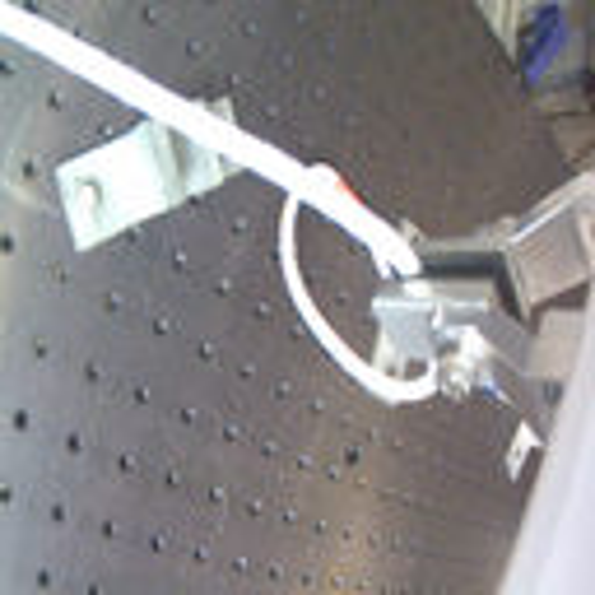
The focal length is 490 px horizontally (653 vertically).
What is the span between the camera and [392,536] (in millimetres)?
315

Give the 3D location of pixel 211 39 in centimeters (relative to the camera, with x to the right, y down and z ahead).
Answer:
(-4.1, -9.6, 22.8)

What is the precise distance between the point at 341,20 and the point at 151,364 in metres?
0.19

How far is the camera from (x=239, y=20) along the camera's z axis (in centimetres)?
23.7

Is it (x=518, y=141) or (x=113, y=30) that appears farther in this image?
(x=518, y=141)

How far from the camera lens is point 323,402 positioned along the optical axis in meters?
0.28

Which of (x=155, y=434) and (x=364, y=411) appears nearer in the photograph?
(x=155, y=434)

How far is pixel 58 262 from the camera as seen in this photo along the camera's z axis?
0.19 m

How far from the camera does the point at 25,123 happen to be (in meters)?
0.18

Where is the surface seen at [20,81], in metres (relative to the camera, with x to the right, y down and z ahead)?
(-0.113, -0.067, 0.175)

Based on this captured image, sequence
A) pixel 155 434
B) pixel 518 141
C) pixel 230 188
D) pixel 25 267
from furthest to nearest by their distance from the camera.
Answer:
pixel 518 141 → pixel 230 188 → pixel 155 434 → pixel 25 267

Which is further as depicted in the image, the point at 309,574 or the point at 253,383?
the point at 309,574

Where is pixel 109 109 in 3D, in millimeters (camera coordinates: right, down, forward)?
(-81, -62, 199)

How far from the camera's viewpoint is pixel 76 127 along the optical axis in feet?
0.63

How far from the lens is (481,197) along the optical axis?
0.37 metres

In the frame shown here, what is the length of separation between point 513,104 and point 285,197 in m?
0.28

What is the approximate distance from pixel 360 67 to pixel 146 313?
0.569 ft

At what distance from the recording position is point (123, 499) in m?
0.21

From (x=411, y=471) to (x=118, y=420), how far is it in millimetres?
205

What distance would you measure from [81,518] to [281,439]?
0.358ft

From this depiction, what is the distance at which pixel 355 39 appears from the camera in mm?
287

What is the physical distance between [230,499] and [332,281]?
0.351 feet

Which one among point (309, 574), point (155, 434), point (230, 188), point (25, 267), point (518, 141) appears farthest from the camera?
point (518, 141)
